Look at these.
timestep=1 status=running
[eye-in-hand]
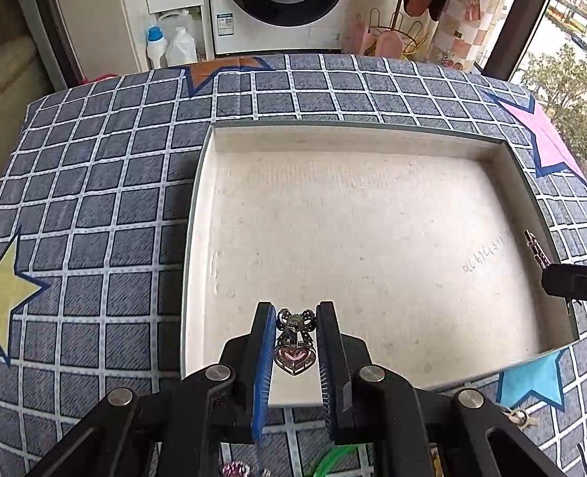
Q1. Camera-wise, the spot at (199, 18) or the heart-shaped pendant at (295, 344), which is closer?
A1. The heart-shaped pendant at (295, 344) is closer.

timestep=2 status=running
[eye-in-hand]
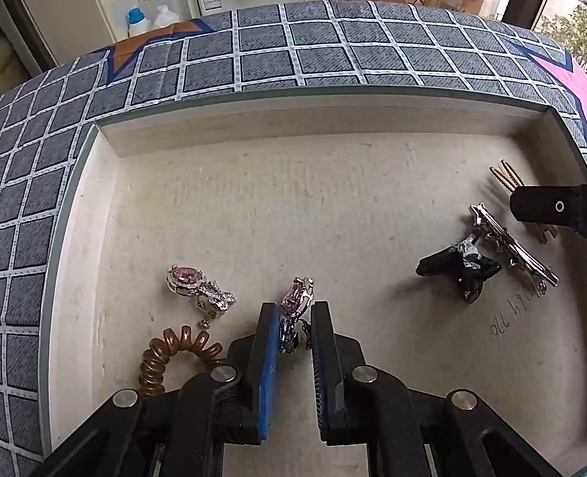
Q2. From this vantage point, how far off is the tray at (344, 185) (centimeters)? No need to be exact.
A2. About 16 centimetres.

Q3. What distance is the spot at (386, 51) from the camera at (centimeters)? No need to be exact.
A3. 22 centimetres or so.

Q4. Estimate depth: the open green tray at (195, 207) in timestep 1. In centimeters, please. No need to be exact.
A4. Around 22 centimetres.

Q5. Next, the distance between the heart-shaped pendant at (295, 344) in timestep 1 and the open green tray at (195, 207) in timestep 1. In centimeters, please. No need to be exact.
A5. They're about 14 centimetres apart.

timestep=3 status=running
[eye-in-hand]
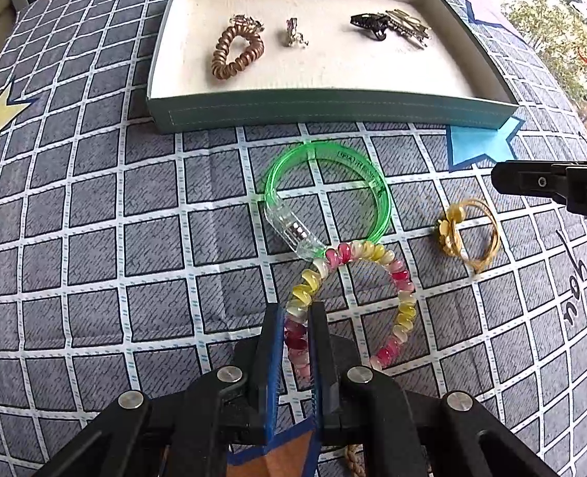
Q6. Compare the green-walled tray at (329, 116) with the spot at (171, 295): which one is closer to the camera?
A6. The spot at (171, 295) is nearer the lens.

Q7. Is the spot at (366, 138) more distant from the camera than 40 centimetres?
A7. No.

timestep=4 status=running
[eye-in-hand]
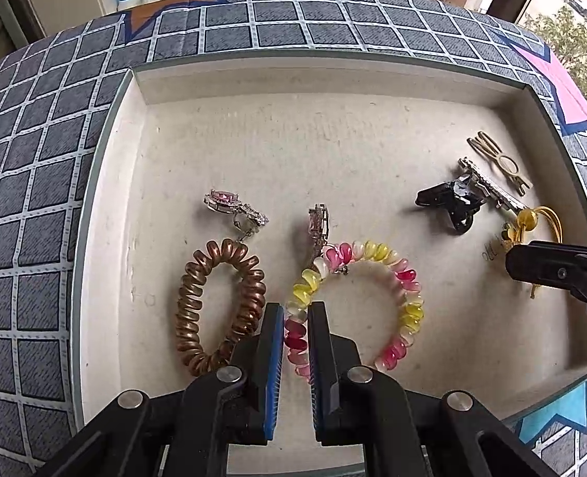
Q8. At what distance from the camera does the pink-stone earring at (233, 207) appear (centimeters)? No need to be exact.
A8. Somewhere near 15 centimetres.

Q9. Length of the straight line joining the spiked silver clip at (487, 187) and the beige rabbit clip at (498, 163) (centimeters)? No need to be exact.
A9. Best guess: 3 centimetres.

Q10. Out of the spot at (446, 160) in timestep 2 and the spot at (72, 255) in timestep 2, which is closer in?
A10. The spot at (72, 255) in timestep 2 sits closer.

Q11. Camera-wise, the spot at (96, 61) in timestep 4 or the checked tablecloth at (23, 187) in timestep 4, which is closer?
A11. The checked tablecloth at (23, 187) in timestep 4 is closest.

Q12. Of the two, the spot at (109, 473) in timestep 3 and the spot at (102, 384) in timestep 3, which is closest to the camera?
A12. Closer: the spot at (109, 473) in timestep 3

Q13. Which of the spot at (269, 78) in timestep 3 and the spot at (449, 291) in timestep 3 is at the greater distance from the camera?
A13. Looks like the spot at (269, 78) in timestep 3.

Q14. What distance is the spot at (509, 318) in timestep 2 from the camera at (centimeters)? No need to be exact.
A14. The spot at (509, 318) in timestep 2 sits about 13 centimetres away.

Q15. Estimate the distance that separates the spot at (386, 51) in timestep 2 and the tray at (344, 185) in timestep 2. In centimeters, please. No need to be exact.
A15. Close to 14 centimetres.

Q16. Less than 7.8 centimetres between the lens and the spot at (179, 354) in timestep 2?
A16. No.

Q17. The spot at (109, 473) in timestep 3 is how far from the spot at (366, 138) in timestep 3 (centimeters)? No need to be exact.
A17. Close to 23 centimetres.

